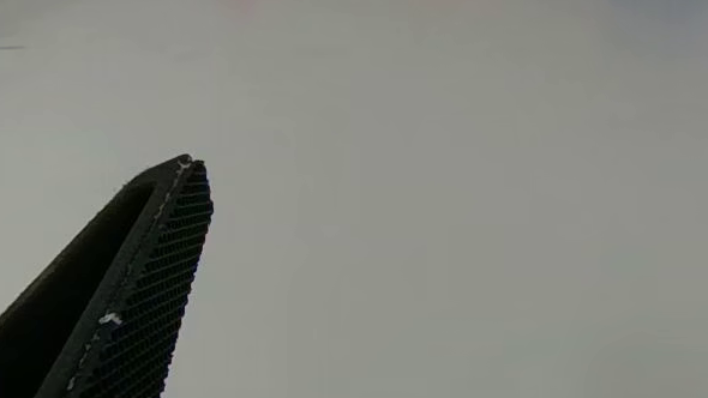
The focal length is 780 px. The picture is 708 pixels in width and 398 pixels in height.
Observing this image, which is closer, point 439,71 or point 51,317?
point 51,317

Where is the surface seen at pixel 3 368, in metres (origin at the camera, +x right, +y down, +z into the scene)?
(-0.038, 0.019, 0.089)

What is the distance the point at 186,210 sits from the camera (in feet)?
0.385

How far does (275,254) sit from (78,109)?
169mm

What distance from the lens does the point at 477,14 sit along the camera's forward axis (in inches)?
18.97

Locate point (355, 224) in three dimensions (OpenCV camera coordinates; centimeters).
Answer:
(0.2, 1.1, 33.6)

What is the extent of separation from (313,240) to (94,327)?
23.8 centimetres

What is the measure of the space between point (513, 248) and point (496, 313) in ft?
0.120

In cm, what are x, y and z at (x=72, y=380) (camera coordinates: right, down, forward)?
(-2.9, 1.9, 8.6)

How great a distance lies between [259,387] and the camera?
272 millimetres

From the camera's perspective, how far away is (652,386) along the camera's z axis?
0.254m

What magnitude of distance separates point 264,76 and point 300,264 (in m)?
0.157

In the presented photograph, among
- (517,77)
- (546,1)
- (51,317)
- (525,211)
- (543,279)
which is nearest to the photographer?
(51,317)

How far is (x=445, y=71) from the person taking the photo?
43.1 cm

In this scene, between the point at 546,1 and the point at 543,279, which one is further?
the point at 546,1

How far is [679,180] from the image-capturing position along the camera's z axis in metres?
0.339

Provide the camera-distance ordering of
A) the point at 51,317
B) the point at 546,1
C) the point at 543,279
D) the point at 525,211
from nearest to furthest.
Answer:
the point at 51,317, the point at 543,279, the point at 525,211, the point at 546,1

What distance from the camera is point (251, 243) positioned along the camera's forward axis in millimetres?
332

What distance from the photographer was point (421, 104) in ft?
1.333

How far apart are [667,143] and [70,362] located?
331 mm

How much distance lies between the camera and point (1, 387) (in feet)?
0.291

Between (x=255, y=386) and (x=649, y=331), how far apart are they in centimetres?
14.1

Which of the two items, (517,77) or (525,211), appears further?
(517,77)
